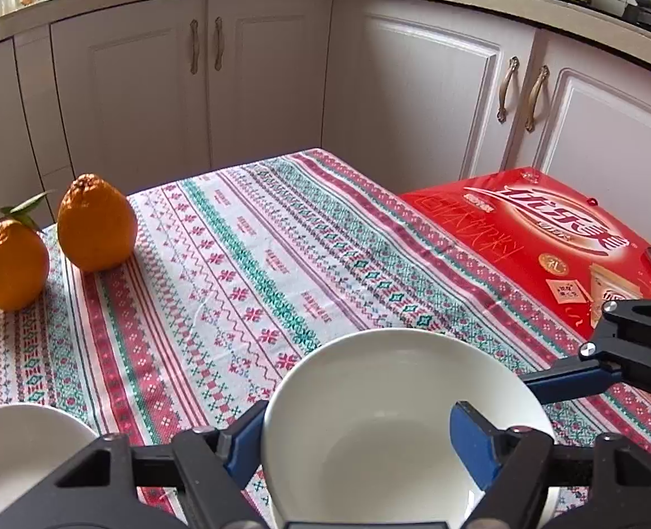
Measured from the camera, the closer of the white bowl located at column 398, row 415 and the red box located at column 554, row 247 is the white bowl.
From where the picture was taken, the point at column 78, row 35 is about 698 mm away.
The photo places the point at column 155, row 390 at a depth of 268 mm.
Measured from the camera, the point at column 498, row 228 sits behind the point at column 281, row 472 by 360 mm.
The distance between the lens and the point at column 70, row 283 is 354 mm.
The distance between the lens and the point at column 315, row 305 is 347 mm.
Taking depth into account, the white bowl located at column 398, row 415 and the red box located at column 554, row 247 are 400 mm apart.
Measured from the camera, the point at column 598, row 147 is 621 mm away.
